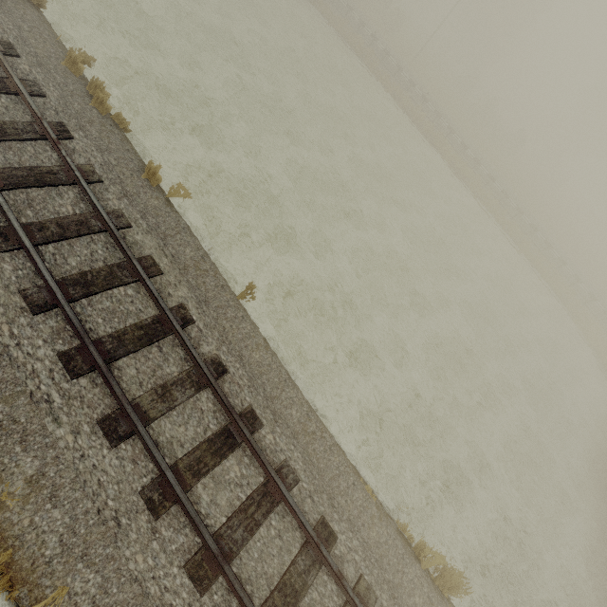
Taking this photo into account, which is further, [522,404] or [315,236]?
[522,404]

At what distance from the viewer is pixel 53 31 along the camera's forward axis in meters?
9.82

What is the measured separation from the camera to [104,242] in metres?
6.85

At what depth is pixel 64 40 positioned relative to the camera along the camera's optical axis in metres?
10.6

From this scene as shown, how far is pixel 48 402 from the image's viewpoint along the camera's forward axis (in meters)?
5.15

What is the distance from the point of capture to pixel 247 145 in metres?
13.5

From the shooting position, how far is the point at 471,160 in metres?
30.0

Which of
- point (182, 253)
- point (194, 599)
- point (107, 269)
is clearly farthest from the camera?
point (182, 253)

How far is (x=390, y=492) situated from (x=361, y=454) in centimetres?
134

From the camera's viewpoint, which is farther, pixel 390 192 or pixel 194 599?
pixel 390 192

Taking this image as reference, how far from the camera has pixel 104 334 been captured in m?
6.00

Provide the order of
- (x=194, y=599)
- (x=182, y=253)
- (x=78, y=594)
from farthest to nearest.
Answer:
1. (x=182, y=253)
2. (x=194, y=599)
3. (x=78, y=594)

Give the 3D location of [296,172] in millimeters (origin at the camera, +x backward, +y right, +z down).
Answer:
(-14633, -343, -6333)

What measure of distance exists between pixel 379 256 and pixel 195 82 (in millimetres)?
11650

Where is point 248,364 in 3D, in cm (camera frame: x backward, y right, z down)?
(-745, -136, 150)

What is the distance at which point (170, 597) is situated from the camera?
4809 millimetres

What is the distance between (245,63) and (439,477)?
21968 mm

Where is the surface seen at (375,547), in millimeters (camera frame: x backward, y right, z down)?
(-6992, 1650, 5627)

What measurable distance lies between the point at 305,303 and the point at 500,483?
10053mm

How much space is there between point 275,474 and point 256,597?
74.6 inches

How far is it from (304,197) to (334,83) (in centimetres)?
1427

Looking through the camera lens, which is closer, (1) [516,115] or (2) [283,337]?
(2) [283,337]
